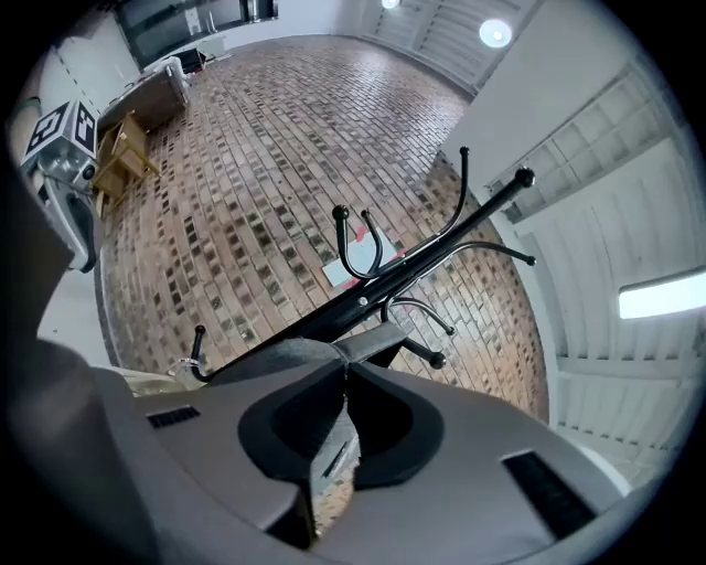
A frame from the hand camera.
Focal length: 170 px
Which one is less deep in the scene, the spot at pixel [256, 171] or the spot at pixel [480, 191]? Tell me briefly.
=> The spot at pixel [256, 171] is closer to the camera.
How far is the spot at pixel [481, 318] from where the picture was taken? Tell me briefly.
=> Roughly 710 mm from the viewpoint.
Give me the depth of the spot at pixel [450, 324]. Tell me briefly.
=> The depth is 677 mm.
